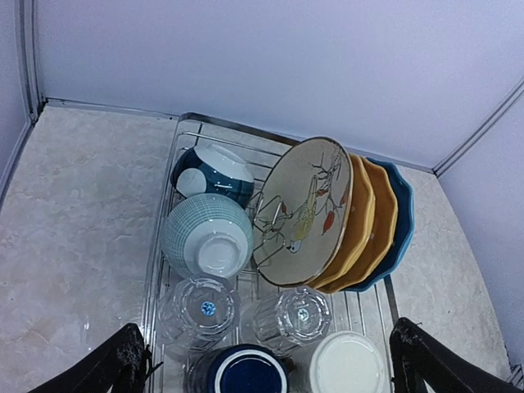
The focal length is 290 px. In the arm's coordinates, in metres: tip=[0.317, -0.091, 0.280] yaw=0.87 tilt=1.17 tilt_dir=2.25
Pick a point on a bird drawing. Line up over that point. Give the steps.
Bird drawing: pixel (306, 212)
Where the gripper would land: (175, 373)
Gap right in the picture ≈ 0.126 m
Gap up in the picture ≈ 0.192 m
Picture right, in the arm's axes = (cos(yaw), sin(yaw)) = (cos(0.87), sin(0.87)) = (0.645, 0.764)
Picture up, in the arm's axes = (-sin(yaw), cos(yaw)) = (-0.764, 0.645)
Move = gap right × picture right + gap up × picture up = 0.126 × (0.645, 0.764) + 0.192 × (-0.764, 0.645) = (-0.065, 0.220) m
Goal = tip + move = (0.317, -0.091) + (-0.065, 0.220) = (0.252, 0.129) m
Distance to move = √((-0.065)² + 0.220²) = 0.229 m
Already lined up (within 0.02 m)? 0.229 ≥ 0.02, so no
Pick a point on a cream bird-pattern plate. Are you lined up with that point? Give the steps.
Cream bird-pattern plate: pixel (308, 186)
Where the gripper would land: (175, 373)
Gap right in the picture ≈ 0.126 m
Gap up in the picture ≈ 0.226 m
Picture right, in the arm's axes = (cos(yaw), sin(yaw)) = (cos(0.87), sin(0.87)) = (0.645, 0.764)
Picture up, in the arm's axes = (-sin(yaw), cos(yaw)) = (-0.764, 0.645)
Move = gap right × picture right + gap up × picture up = 0.126 × (0.645, 0.764) + 0.226 × (-0.764, 0.645) = (-0.091, 0.242) m
Goal = tip + move = (0.317, -0.091) + (-0.091, 0.242) = (0.226, 0.151) m
Distance to move = √((-0.091)² + 0.242²) = 0.259 m
Lined up (within 0.02 m)? 0.259 ≥ 0.02, so no
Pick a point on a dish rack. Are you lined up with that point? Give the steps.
Dish rack: pixel (359, 313)
Where the gripper would land: (175, 373)
Gap right in the picture ≈ 0.286 m
Gap up in the picture ≈ 0.101 m
Picture right, in the arm's axes = (cos(yaw), sin(yaw)) = (cos(0.87), sin(0.87)) = (0.645, 0.764)
Picture up, in the arm's axes = (-sin(yaw), cos(yaw)) = (-0.764, 0.645)
Move = gap right × picture right + gap up × picture up = 0.286 × (0.645, 0.764) + 0.101 × (-0.764, 0.645) = (0.107, 0.284) m
Goal = tip + move = (0.317, -0.091) + (0.107, 0.284) = (0.424, 0.193) m
Distance to move = √(0.107² + 0.284²) = 0.303 m
Lined up (within 0.02 m)? 0.303 ≥ 0.02, so no
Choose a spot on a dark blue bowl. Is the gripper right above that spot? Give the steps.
Dark blue bowl: pixel (404, 228)
Where the gripper would land: (175, 373)
Gap right in the picture ≈ 0.221 m
Gap up in the picture ≈ 0.146 m
Picture right, in the arm's axes = (cos(yaw), sin(yaw)) = (cos(0.87), sin(0.87)) = (0.645, 0.764)
Picture up, in the arm's axes = (-sin(yaw), cos(yaw)) = (-0.764, 0.645)
Move = gap right × picture right + gap up × picture up = 0.221 × (0.645, 0.764) + 0.146 × (-0.764, 0.645) = (0.031, 0.263) m
Goal = tip + move = (0.317, -0.091) + (0.031, 0.263) = (0.348, 0.172) m
Distance to move = √(0.031² + 0.263²) = 0.265 m
Lined up (within 0.02 m)? 0.265 ≥ 0.02, so no
